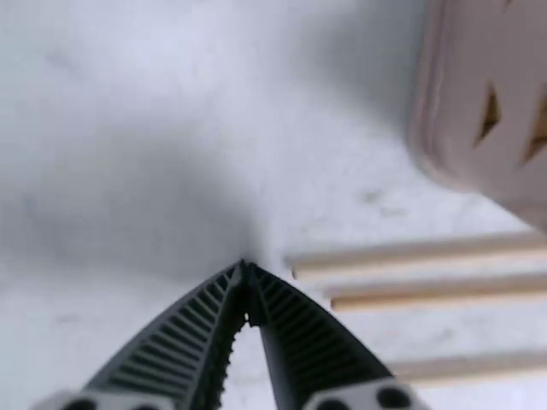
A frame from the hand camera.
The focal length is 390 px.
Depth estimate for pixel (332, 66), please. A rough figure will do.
The camera sees pixel (332, 66) at a depth of 0.10 m.
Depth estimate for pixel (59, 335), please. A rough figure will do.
The camera sees pixel (59, 335) at a depth of 0.13 m.
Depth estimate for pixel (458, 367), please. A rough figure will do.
The camera sees pixel (458, 367) at a depth of 0.14 m.
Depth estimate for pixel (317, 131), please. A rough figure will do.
The camera sees pixel (317, 131) at a depth of 0.10 m.
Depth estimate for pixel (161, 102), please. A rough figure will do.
The camera sees pixel (161, 102) at a depth of 0.10 m.
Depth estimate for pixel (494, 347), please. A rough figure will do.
The camera sees pixel (494, 347) at a depth of 0.13 m.
